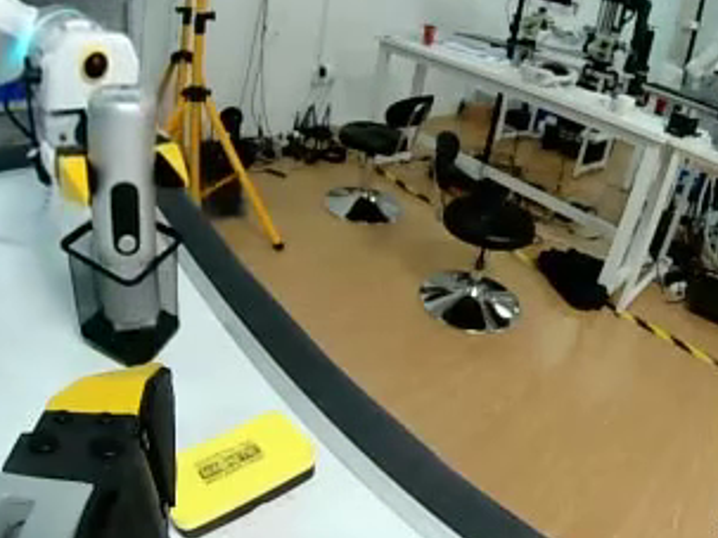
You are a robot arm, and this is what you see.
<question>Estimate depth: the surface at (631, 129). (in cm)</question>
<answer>152.2</answer>
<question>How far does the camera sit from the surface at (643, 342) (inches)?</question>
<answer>65.9</answer>
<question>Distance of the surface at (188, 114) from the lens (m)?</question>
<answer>1.854</answer>
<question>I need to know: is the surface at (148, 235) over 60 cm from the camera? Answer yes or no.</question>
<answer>no</answer>
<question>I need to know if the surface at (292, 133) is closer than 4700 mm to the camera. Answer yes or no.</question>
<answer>yes</answer>
